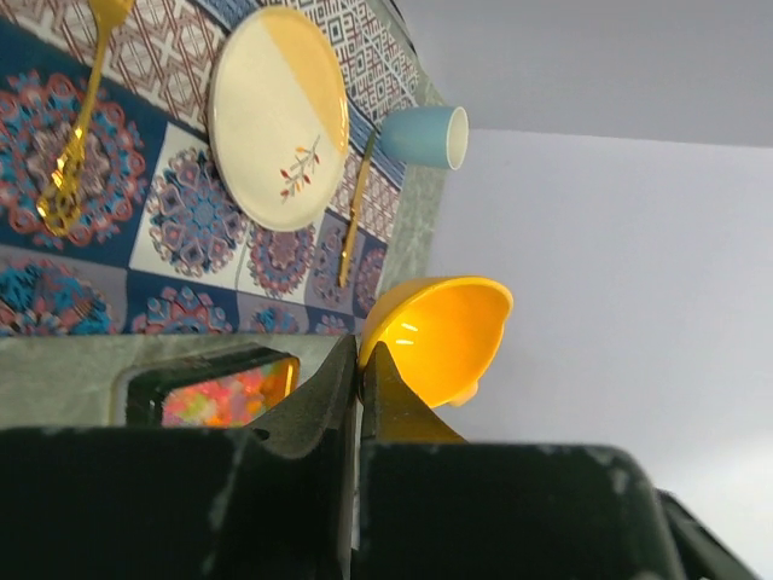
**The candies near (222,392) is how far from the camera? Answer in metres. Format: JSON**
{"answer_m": 0.458}

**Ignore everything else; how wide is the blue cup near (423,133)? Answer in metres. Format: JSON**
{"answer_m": 0.076}

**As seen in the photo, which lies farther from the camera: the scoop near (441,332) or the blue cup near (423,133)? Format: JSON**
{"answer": "blue cup"}

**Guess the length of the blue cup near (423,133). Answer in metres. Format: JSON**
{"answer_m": 0.122}

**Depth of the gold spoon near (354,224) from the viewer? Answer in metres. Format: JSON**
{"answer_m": 0.631}

